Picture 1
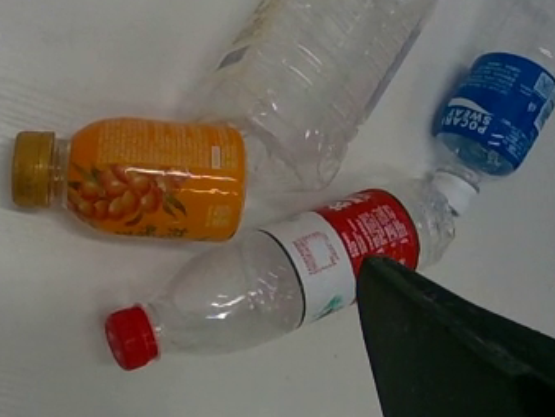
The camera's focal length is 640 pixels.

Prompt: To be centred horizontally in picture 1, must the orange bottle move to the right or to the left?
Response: right

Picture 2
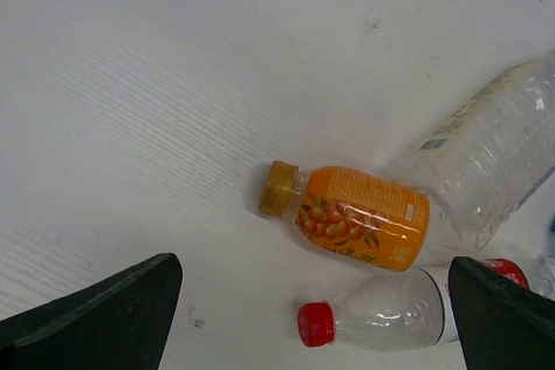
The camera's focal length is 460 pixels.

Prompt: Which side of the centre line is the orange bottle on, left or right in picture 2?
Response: right

